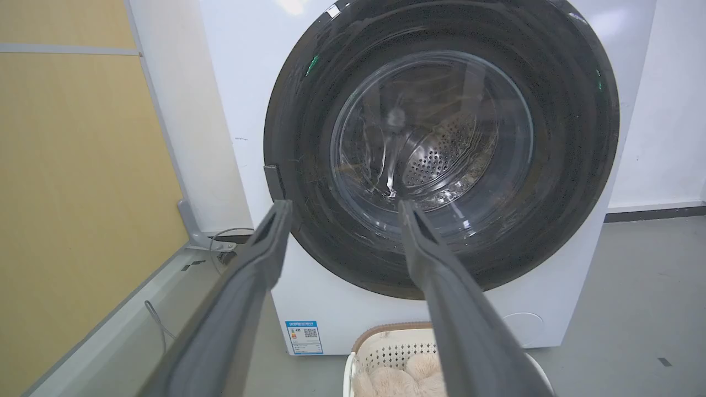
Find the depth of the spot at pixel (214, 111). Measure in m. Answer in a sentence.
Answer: Relative to the camera, the spot at pixel (214, 111) sits at a depth of 0.934 metres.
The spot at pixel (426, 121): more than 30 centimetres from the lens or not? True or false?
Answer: true
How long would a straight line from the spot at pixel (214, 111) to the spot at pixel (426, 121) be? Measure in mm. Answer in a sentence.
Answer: The distance separating the spot at pixel (214, 111) and the spot at pixel (426, 121) is roughly 795 millimetres.
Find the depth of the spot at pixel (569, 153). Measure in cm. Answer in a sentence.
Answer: The camera sees the spot at pixel (569, 153) at a depth of 37.0 centimetres.
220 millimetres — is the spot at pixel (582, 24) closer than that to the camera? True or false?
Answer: false
